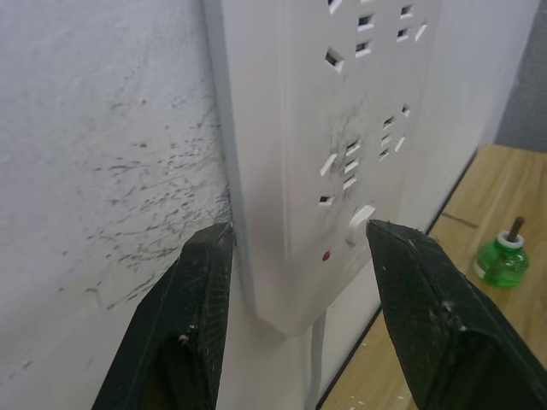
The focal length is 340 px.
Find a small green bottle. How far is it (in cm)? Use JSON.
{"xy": [502, 260], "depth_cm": 33.8}
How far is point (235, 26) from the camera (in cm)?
7.6
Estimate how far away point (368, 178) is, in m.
0.139
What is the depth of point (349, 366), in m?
0.300
